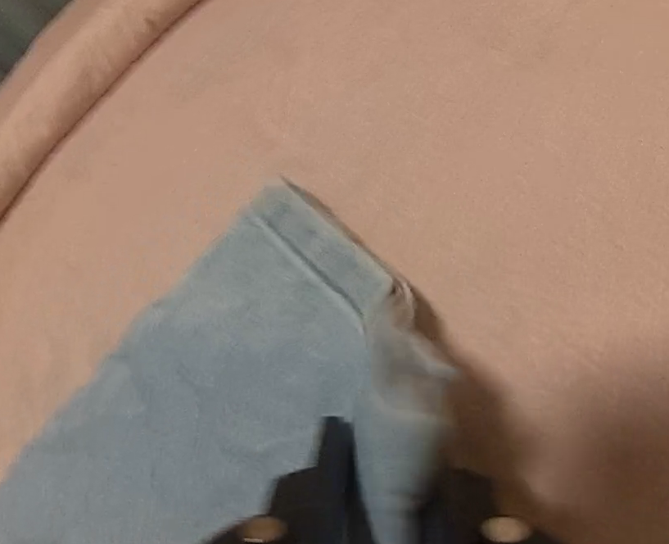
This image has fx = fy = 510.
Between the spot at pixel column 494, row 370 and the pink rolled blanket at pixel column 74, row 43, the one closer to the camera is the spot at pixel column 494, row 370.
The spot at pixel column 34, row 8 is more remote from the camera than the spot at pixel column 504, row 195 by 793 mm.
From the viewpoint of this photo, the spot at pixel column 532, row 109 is 152 mm away.
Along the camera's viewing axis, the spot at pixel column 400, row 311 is 133 mm out.
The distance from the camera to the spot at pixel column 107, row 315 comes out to 233 mm.
